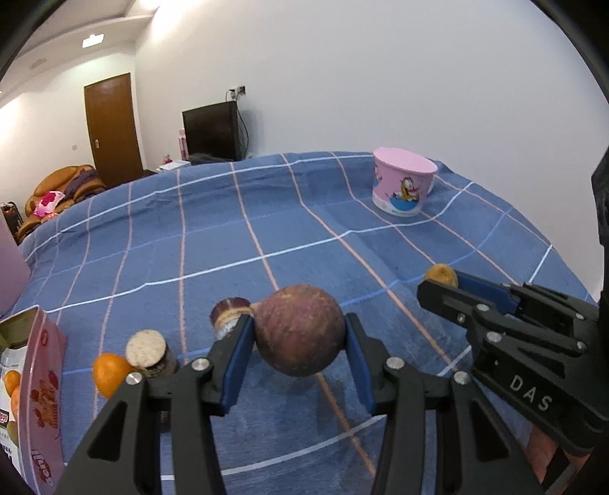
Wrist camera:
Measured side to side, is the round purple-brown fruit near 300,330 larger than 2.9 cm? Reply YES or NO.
YES
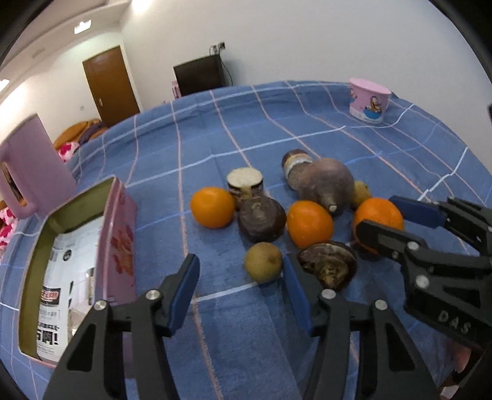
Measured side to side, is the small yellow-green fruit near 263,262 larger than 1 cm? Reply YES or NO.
YES
